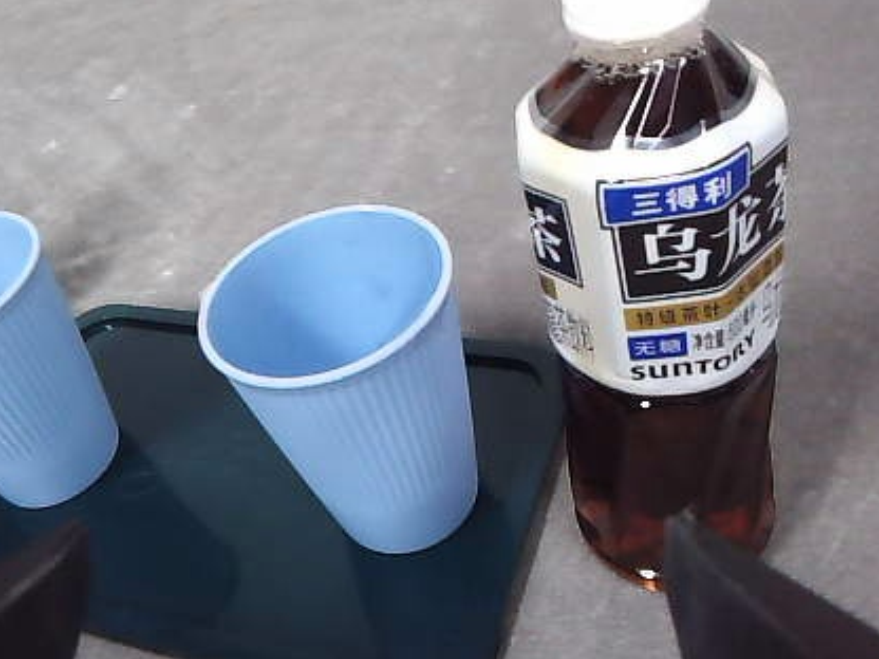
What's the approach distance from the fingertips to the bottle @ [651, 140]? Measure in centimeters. Still 10.0 cm.
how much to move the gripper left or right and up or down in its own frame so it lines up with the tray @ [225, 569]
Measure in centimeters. Move the gripper 5.7 cm left and 14.4 cm down.
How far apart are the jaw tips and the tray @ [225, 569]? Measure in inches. roughly 9.9 in
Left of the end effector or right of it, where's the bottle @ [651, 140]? Easy: right.
